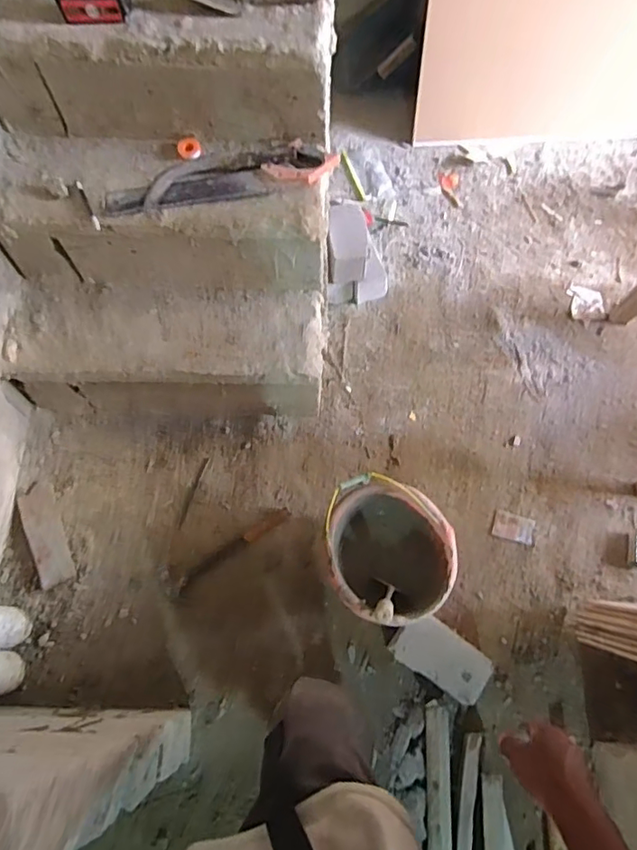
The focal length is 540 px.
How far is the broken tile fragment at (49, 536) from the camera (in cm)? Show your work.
Opposite edges: (31, 486), (61, 584)
Physical size: about 25.3 cm
Size in pixels = sqrt((61 - 31)^2 + (584 - 486)^2) = 102 px
Depth = focal length * physical size / size in pixels = 540 * 25.3 / 102 = 133.9 cm
